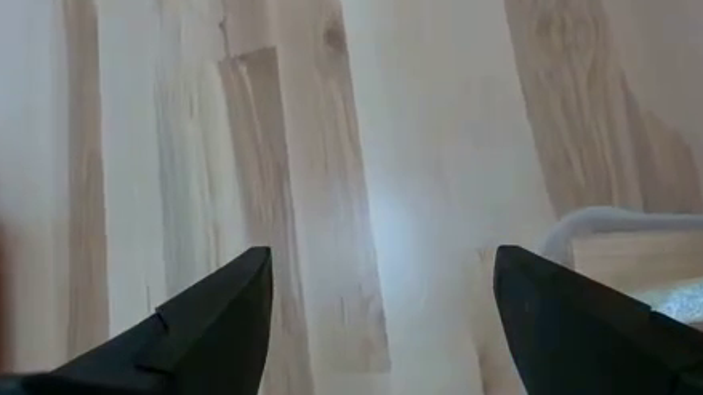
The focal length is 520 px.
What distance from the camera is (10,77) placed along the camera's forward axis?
0.370 metres

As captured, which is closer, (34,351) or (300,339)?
(300,339)

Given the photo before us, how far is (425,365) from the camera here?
26.5 cm

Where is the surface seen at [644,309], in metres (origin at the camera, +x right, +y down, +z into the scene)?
(0.043, 0.016, 0.077)

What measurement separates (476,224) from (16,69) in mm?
345

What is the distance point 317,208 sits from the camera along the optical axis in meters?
0.290

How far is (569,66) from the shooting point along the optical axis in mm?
260

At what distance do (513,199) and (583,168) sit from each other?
0.036 metres

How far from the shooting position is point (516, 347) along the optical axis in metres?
0.099

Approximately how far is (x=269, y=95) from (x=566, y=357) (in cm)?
25.4

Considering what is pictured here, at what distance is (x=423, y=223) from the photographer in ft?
0.894

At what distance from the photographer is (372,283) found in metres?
0.277

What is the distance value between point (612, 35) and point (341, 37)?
141 millimetres

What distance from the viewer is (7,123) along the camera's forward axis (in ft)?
1.200

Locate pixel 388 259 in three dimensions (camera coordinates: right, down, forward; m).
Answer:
(0.019, 0.033, 0.276)

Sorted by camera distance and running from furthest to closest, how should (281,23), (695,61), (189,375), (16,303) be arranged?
(16,303)
(281,23)
(695,61)
(189,375)

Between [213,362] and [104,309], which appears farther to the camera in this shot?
[104,309]

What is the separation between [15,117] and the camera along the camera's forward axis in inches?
14.35

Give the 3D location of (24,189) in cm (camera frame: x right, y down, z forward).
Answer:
(-22.9, -0.6, 35.4)

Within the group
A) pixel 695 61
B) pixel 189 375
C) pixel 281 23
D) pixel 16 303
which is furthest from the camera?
pixel 16 303

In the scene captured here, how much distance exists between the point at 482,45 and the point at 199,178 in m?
0.181

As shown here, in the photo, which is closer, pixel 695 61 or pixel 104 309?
pixel 695 61

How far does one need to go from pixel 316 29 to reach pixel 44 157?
0.212m
